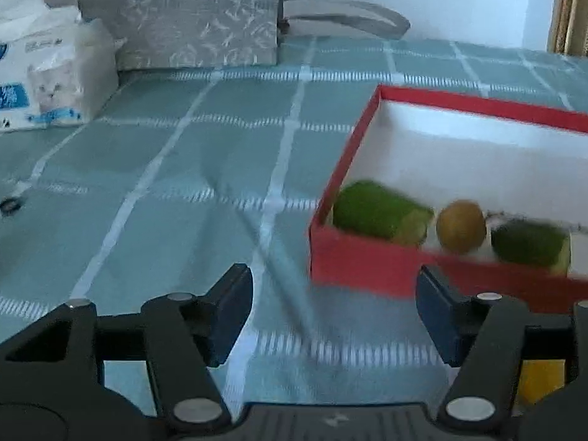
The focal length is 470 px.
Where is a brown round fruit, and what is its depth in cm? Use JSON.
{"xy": [462, 230], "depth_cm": 20.6}
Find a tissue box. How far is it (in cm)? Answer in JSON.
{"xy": [58, 75], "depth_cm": 32.7}
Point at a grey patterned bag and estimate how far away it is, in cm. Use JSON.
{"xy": [179, 5], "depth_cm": 44.4}
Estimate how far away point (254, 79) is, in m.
0.447
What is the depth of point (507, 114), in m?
0.345
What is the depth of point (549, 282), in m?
0.185
